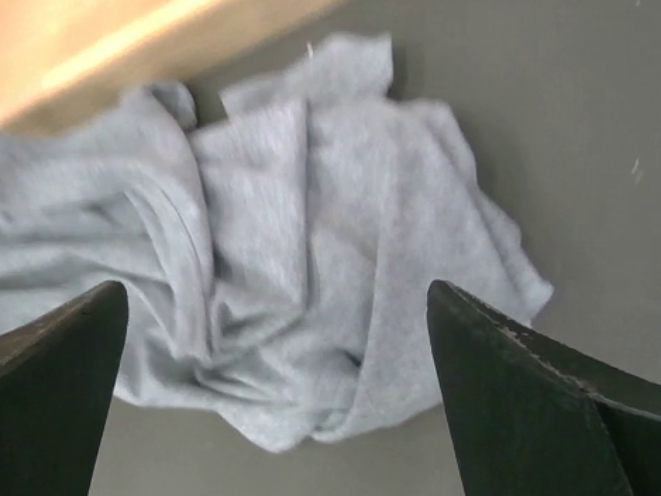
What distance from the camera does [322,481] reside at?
27.9 cm

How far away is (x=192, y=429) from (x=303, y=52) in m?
0.225

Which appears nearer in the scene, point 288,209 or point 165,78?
point 288,209

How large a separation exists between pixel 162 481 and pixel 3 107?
24.6 centimetres

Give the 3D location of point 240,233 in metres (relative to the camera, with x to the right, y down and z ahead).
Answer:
(-0.042, -0.007, 0.251)

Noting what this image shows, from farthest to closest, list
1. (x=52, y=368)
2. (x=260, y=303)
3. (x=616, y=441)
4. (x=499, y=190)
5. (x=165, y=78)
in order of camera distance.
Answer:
(x=165, y=78) > (x=499, y=190) > (x=260, y=303) > (x=52, y=368) > (x=616, y=441)

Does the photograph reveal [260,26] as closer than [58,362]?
No

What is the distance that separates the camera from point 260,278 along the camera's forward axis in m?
0.244

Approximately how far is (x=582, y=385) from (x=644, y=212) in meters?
0.198

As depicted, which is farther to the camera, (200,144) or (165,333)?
(200,144)

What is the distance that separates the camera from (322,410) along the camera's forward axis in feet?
0.800

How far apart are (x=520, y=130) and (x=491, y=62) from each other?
1.58 inches

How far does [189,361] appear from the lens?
262 mm

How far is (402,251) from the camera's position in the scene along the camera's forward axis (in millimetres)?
229

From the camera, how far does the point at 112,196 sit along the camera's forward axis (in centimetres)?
26.8

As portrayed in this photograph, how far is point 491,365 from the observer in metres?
0.108

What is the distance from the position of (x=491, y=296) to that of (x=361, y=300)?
52 mm

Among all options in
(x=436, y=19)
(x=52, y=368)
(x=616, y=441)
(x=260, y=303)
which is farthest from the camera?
(x=436, y=19)

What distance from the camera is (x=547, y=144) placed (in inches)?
10.55

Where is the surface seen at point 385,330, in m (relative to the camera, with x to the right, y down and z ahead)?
(0.021, 0.032, 0.219)

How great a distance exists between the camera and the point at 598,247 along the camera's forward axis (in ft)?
0.833

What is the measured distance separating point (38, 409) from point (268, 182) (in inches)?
6.68

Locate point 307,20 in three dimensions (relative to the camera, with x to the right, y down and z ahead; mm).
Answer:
(-14, -136, 323)
